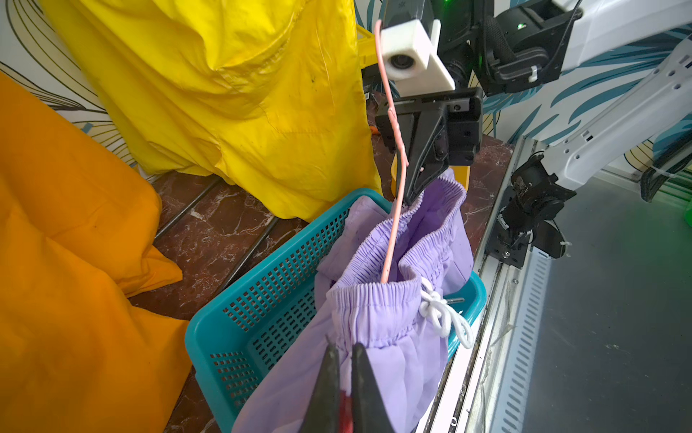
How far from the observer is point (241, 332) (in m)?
0.381

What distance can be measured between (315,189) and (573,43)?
381 mm

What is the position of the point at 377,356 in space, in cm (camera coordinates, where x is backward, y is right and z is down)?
(-12.9, 1.7, 7.1)

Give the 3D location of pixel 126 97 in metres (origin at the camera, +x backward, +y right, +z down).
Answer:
(-0.418, -0.380, -0.191)

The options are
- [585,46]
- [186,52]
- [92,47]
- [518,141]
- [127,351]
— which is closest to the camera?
[585,46]

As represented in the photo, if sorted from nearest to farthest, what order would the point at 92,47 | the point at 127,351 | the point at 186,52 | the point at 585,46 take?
the point at 585,46
the point at 186,52
the point at 127,351
the point at 92,47

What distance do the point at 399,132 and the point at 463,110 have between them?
0.067 meters

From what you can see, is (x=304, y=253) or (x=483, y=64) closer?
(x=483, y=64)

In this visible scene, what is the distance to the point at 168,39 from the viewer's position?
1.002ft

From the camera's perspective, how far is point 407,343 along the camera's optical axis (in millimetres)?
146

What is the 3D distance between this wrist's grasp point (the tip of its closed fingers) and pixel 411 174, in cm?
16.2

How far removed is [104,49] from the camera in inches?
14.20

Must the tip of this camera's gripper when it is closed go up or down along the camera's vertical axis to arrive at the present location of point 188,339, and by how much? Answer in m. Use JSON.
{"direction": "down", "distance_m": 0.097}

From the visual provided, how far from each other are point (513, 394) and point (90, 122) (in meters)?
0.870

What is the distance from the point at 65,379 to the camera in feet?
0.889

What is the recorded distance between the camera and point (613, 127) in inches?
13.09

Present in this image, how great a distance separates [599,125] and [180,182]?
79.6cm

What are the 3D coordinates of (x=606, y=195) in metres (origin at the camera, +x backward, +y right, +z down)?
(-0.582, 0.630, -0.045)

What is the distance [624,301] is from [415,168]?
21.14 inches

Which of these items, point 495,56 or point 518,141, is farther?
point 518,141

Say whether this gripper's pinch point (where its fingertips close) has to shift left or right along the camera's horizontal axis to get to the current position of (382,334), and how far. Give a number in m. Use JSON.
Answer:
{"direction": "right", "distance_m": 0.021}

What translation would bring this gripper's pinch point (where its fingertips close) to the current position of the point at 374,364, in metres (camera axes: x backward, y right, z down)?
(-0.032, 0.015, 0.022)

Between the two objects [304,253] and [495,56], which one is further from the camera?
[304,253]

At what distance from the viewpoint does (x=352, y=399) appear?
7.5 cm

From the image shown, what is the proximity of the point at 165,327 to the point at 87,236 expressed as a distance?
0.569 feet

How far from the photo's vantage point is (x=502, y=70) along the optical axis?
0.254 m

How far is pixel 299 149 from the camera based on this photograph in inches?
16.04
